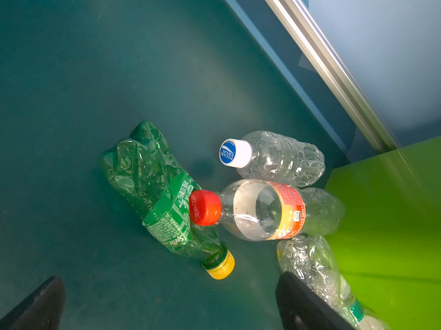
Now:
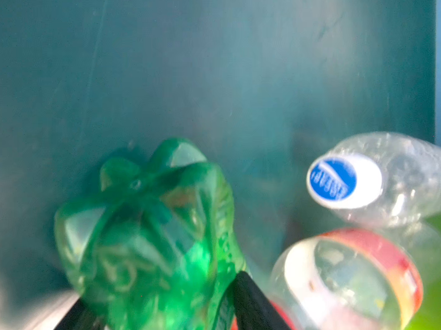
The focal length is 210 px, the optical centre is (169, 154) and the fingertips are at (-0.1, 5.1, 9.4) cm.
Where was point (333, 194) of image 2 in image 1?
[229, 159]
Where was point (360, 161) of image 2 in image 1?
[239, 141]
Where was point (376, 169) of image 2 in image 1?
[248, 144]
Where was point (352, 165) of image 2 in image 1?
[232, 143]
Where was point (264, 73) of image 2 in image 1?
[181, 117]
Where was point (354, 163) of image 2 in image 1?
[235, 141]
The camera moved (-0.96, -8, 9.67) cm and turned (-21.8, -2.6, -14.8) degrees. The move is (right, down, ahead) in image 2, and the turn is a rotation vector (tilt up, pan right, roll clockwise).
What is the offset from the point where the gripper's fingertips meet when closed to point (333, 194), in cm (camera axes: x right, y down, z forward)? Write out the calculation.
Same point in image 1: (229, 159)
Lens distortion: small
With the camera's turn undone = (229, 159) rotated by (21.8, 2.6, 14.8) degrees = (250, 94)
Shift in y = 94 - 194 = -100 px
Pixels from centre = 94 - 154 = -60 px
Depth = (focal length * move down - pixels from centre * move ahead) / shift = (210 * (-8) - (-60) * 9.67) / (-100) = (-1680 - (-580.2)) / (-100) = -1099.8 / (-100) = 11.0 cm
Right of the camera = (x - centre x) * depth / focal length = (333 - 169) * 11.0 / 210 = 8.6 cm
Down from the camera = (y - centre y) * depth / focal length = (194 - 154) * 11.0 / 210 = 2.1 cm
Offset = (right, down, depth) - fingertips = (8.6, 2.1, 11.0) - (-0.1, 5.1, 9.4) = (8.7, -3.0, 1.6) cm
Is that point where the fingertips would close? no
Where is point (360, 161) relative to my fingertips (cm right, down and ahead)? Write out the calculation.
Same point in image 1: (239, 141)
Lens distortion: small
With the camera's turn undone = (239, 141) rotated by (21.8, 2.6, 14.8) degrees = (268, 77)
Shift in x = 268 - 360 = -92 px
Pixels from centre = 268 - 169 = 99 px
Depth = (focal length * move right - pixels from centre * move ahead) / shift = (210 * (-0.96) - 99 * 9.67) / (-92) = (-201.6 - 957.33) / (-92) = -1158.93 / (-92) = 12.6 cm
Right of the camera = (x - centre x) * depth / focal length = (360 - 169) * 12.6 / 210 = 11.5 cm
Down from the camera = (y - centre y) * depth / focal length = (161 - 154) * 12.6 / 210 = 0.4 cm
Offset = (right, down, depth) - fingertips = (11.5, 0.4, 12.6) - (-0.1, 5.1, 9.4) = (11.6, -4.7, 3.2) cm
Is that point where the fingertips would close? no
